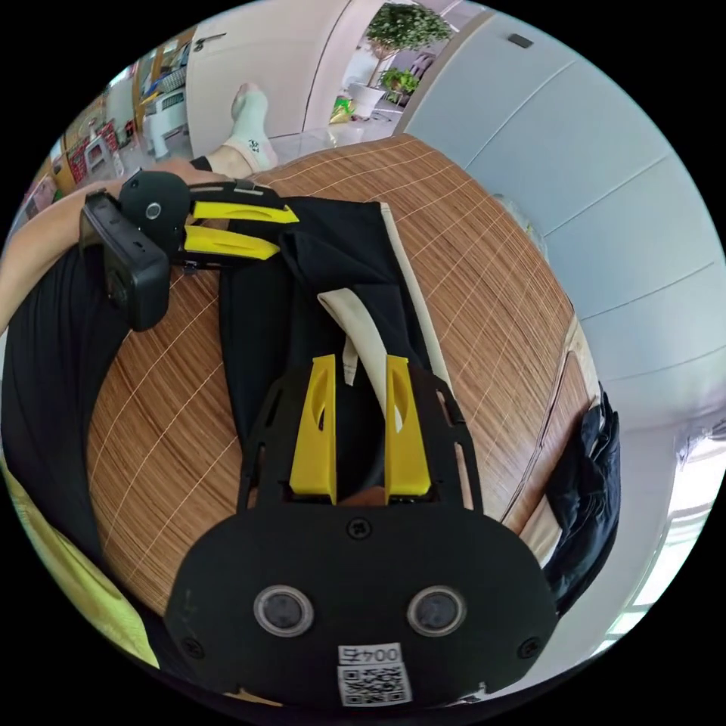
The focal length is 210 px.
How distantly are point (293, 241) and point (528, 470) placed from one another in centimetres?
57.8

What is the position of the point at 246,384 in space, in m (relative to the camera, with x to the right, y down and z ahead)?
(-0.135, 0.016, 0.216)

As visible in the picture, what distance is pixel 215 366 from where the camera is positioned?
0.230 meters

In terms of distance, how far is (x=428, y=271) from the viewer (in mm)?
304

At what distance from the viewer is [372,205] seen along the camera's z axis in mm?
290

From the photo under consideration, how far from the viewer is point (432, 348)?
0.274 meters

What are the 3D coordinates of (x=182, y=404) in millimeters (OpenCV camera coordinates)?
(-237, 44, 210)

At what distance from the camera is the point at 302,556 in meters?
0.038

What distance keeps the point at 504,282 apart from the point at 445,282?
17.6 cm

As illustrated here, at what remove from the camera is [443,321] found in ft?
0.972

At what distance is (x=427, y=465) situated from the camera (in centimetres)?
6.6

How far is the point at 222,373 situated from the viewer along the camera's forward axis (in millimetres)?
232

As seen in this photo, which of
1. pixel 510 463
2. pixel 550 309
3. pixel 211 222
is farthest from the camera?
pixel 550 309

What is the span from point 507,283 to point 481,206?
223 mm

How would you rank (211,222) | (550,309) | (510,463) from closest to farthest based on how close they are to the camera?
(211,222) < (510,463) < (550,309)

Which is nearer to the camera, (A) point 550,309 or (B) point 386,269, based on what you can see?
(B) point 386,269

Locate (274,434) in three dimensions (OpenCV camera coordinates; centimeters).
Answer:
(-3.5, 2.5, 7.5)

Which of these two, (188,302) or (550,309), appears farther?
(550,309)

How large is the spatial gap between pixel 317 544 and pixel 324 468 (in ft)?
0.086

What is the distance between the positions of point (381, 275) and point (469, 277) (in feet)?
0.591

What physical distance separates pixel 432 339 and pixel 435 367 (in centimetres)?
3.8

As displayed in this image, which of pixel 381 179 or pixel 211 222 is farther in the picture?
pixel 381 179

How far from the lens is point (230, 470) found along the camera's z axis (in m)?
0.217
